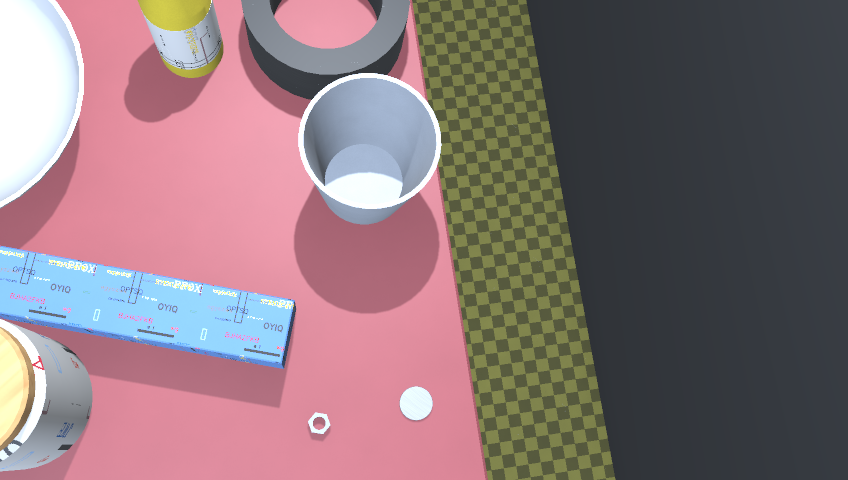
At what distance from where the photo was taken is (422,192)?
25.05 inches

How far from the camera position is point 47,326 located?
58.7 cm

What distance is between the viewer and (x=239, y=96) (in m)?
0.637

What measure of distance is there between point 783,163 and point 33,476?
627 millimetres

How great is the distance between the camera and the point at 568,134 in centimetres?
134.9

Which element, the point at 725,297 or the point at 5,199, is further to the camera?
the point at 725,297

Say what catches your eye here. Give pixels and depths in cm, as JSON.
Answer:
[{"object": "coin", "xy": [416, 403], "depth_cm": 60.2}]

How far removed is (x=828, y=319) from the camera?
0.736 m

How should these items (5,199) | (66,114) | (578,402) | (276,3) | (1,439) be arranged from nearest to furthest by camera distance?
(1,439), (5,199), (66,114), (276,3), (578,402)

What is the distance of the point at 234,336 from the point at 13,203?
18.3cm

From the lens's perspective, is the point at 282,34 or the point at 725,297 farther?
the point at 725,297

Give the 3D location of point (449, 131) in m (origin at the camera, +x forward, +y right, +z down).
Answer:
(1.419, 0.040, -0.170)

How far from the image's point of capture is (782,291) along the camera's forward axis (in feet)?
2.630

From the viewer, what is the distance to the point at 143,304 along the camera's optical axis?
55.8 centimetres

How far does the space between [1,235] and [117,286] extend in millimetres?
103

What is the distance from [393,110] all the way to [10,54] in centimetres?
26.9

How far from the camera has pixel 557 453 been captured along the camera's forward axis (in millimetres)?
1327

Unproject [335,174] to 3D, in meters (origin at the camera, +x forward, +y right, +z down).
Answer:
(0.628, -0.061, -0.045)
